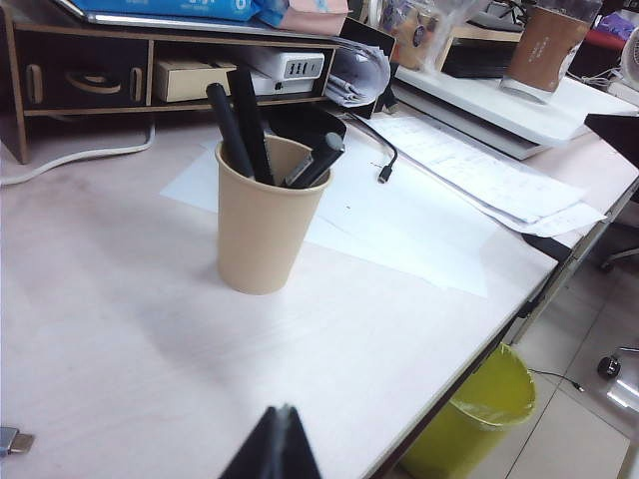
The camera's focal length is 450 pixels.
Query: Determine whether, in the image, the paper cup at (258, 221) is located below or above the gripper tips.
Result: Above
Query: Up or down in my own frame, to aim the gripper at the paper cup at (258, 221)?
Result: down
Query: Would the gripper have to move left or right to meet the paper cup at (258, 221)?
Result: left
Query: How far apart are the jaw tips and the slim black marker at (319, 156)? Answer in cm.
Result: 18.2
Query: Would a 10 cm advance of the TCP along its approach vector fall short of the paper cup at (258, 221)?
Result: Yep
